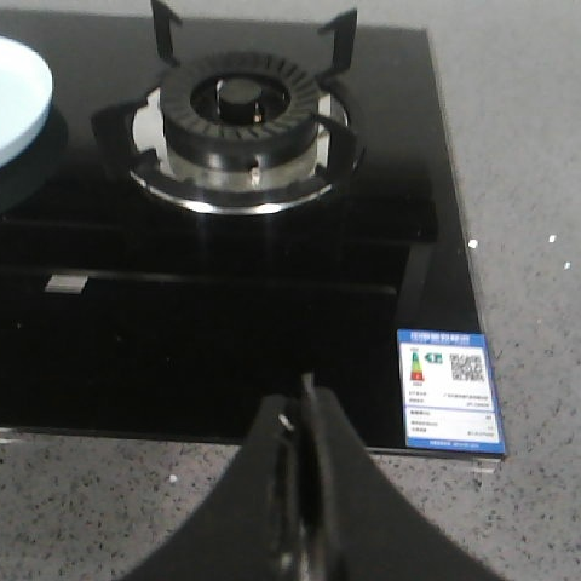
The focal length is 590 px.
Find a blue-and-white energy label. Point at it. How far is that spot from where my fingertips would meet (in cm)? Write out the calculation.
Where the fingertips would meet: pixel (303, 440), depth ≈ 11.7 cm
Blue-and-white energy label: pixel (449, 390), depth ≈ 29.8 cm
Ahead = object depth − fingertip depth = 29.8 − 11.7 = 18.1 cm
Right of the fingertips ≈ 7.8 cm
Down from the fingertips ≈ 2.5 cm
Straight-line distance = √(ahead² + right² + down²) = √(18.1² + 7.8² + 2.5²) = 19.9 cm
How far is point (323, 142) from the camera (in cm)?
40.9
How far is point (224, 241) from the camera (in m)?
0.361
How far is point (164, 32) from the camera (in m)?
0.487
